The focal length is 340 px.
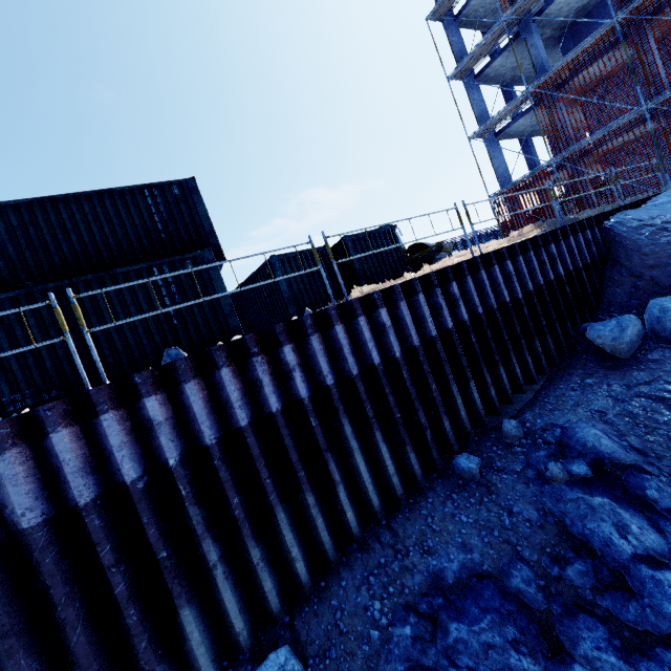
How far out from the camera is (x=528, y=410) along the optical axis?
7.00 metres

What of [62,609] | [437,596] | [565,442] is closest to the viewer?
[62,609]

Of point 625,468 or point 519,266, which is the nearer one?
point 625,468

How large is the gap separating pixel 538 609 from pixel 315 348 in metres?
4.57

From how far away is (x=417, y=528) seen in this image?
5441 millimetres

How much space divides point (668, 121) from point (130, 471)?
24.3 meters

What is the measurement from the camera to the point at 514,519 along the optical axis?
518 centimetres

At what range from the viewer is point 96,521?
3973 millimetres

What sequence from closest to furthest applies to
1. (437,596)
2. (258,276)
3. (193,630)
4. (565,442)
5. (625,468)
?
(193,630) < (437,596) < (625,468) < (565,442) < (258,276)

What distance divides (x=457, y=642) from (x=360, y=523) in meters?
1.90

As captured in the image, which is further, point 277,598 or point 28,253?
point 28,253

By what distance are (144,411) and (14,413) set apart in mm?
3751

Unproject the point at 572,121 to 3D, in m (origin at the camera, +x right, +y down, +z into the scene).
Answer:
(17.61, -15.90, 24.88)

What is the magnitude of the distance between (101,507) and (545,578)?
5818mm

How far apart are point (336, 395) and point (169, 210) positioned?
775 centimetres

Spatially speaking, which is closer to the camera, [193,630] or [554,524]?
[193,630]

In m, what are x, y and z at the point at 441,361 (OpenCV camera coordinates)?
(2.13, 0.51, 6.71)

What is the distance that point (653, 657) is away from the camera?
12.2 feet

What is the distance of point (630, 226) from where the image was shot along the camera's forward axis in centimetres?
1021

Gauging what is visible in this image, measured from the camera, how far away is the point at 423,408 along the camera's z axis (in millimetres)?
6496

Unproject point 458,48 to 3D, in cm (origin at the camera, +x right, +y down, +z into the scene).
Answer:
(816, -1899, 2222)

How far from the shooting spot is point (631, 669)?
368 cm

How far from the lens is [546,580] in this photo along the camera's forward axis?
4.52m
